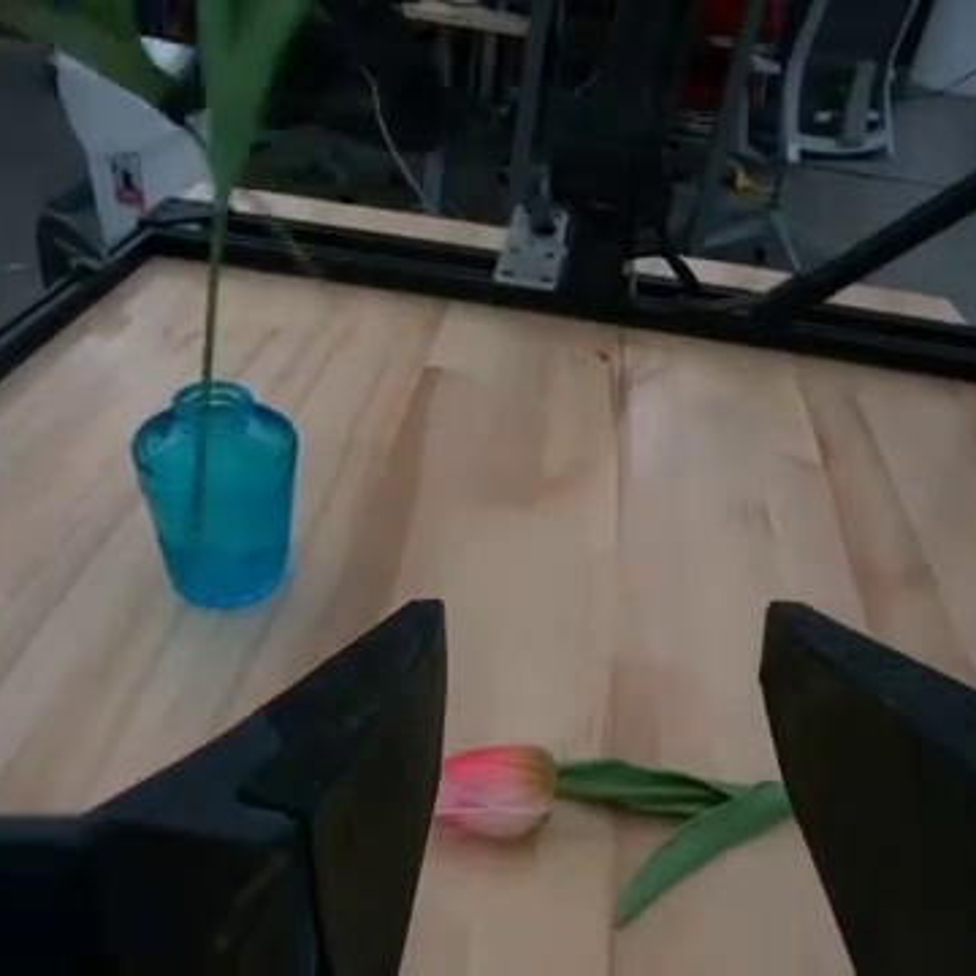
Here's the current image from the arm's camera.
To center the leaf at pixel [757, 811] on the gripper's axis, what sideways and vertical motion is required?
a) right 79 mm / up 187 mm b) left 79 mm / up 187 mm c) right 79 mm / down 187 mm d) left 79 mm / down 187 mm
c) right 79 mm / down 187 mm
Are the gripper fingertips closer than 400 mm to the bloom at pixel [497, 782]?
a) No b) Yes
b) Yes
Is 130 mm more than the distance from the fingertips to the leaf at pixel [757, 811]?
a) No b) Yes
a) No
